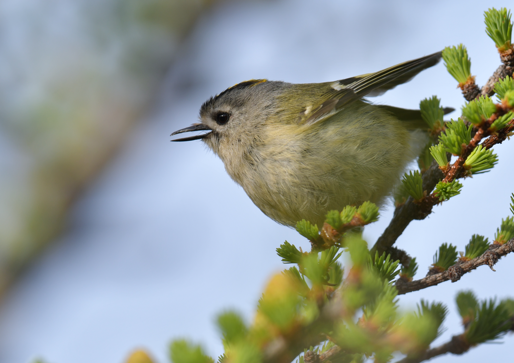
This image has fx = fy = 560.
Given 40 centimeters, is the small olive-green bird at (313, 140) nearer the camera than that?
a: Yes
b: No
a
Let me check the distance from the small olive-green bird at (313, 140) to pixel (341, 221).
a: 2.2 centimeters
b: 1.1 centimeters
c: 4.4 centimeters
c
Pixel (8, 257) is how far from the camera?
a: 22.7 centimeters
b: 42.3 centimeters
a
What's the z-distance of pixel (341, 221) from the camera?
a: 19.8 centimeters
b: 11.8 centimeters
b
